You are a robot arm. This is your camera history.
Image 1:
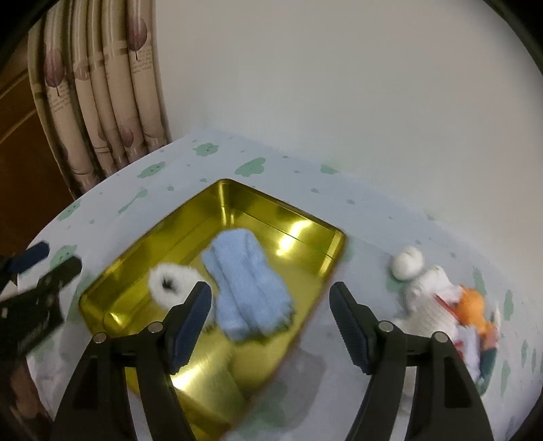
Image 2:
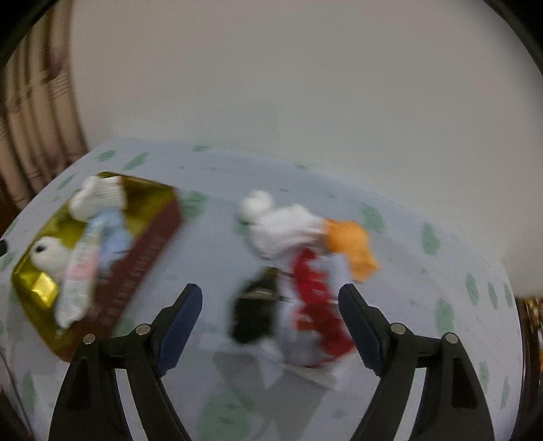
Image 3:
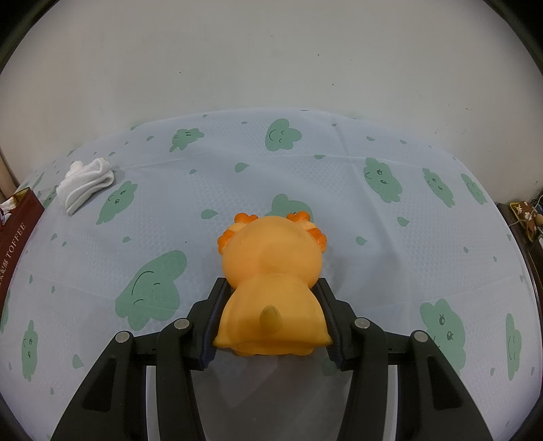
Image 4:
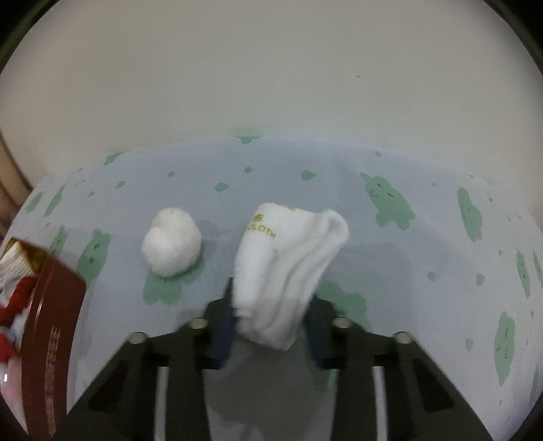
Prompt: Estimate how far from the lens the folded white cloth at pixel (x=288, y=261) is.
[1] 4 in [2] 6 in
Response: 1

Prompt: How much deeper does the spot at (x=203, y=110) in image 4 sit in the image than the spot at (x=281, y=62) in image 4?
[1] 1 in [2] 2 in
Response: 2

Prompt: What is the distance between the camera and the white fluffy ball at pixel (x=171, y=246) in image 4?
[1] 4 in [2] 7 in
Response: 1

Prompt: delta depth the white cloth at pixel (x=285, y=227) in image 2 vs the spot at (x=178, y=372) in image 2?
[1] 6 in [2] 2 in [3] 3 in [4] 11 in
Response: 3

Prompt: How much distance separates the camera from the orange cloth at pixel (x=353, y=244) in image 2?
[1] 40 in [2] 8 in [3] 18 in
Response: 2

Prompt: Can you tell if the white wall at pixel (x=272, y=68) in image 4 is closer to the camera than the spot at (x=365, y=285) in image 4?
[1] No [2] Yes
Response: 1

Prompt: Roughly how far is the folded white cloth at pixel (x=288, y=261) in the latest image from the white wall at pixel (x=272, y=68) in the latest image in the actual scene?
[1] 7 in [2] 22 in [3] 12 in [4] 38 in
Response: 1

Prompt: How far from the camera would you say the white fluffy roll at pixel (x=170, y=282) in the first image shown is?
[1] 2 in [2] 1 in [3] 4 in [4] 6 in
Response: 4

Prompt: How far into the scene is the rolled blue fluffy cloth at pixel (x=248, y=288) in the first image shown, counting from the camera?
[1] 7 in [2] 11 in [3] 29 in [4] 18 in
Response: 1

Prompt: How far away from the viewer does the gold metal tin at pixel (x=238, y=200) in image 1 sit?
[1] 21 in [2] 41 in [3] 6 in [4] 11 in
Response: 4

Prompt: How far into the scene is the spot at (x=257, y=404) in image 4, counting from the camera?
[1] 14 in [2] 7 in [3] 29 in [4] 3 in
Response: 4

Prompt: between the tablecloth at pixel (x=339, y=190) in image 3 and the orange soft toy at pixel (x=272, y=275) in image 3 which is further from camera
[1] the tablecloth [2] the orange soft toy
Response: 1

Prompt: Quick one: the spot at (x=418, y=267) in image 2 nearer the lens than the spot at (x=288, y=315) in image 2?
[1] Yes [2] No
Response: 2

